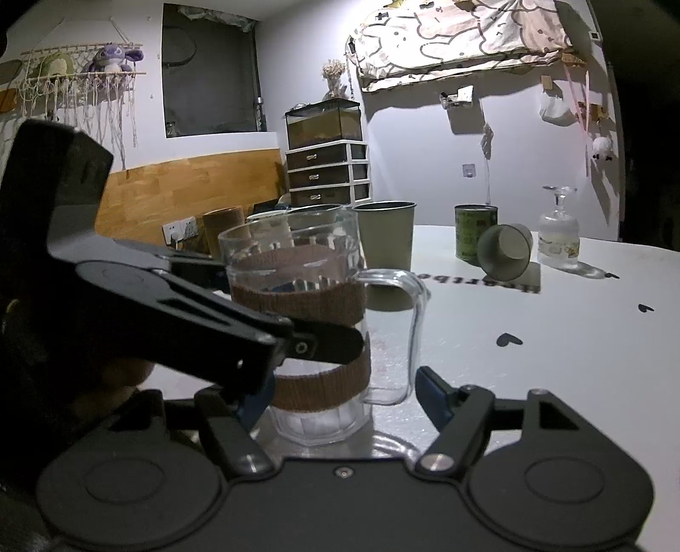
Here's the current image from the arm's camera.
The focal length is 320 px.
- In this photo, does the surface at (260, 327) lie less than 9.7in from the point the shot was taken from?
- Yes.
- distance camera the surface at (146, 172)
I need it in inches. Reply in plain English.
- The camera is separated from the surface at (146, 172) by 40.7in.
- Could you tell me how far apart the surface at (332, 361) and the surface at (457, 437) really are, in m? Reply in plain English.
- A straight line from the surface at (332, 361) to the surface at (457, 437) would be 0.079m long.
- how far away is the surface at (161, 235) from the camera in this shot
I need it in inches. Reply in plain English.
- The depth of the surface at (161, 235) is 45.0in.
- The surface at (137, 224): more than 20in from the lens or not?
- Yes.
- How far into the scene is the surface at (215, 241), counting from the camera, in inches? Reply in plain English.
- The distance between the lens and the surface at (215, 241) is 19.6in.
